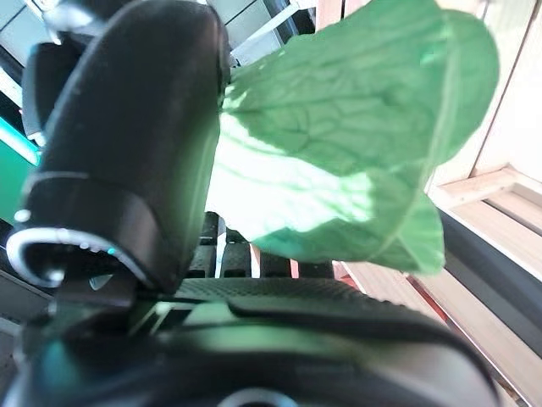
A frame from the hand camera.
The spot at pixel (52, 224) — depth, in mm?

49

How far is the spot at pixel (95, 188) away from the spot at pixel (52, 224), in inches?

0.4

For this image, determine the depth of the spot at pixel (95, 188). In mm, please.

51

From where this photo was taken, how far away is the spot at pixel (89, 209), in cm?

5.0

